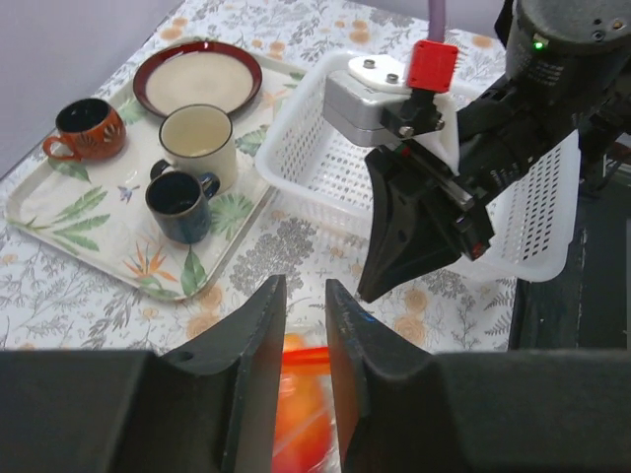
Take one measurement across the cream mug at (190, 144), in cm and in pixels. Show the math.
True size ≈ 9.3 cm
Endpoints: (158, 137), (234, 154)
Size in the image = sqrt((234 - 158)^2 + (154 - 137)^2) = 78 px
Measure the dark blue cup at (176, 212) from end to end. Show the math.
True size ≈ 8.2 cm
Endpoints: (171, 238), (186, 172)
Size in the image = sqrt((186 - 171)^2 + (238 - 172)^2) = 68 px
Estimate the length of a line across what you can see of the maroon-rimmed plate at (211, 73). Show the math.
True size ≈ 20.4 cm
Endpoints: (133, 80), (261, 76)
Size in the image = sqrt((261 - 133)^2 + (80 - 76)^2) = 128 px
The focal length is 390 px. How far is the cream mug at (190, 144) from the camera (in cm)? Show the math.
Depth = focal length * true size / size in the image = 390 * 9.3 / 78 = 46.5 cm
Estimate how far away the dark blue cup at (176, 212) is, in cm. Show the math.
Depth = focal length * true size / size in the image = 390 * 8.2 / 68 = 47.0 cm
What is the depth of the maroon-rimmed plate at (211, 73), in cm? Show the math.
Depth = focal length * true size / size in the image = 390 * 20.4 / 128 = 62.2 cm
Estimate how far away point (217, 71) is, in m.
0.646
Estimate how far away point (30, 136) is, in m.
0.577
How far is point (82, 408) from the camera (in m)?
0.031
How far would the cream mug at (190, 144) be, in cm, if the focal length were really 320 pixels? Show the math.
Depth = focal length * true size / size in the image = 320 * 9.3 / 78 = 38.2 cm
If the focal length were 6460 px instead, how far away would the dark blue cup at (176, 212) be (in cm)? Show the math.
Depth = focal length * true size / size in the image = 6460 * 8.2 / 68 = 779.0 cm
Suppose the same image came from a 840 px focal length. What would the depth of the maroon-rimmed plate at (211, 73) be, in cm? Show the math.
Depth = focal length * true size / size in the image = 840 * 20.4 / 128 = 133.9 cm
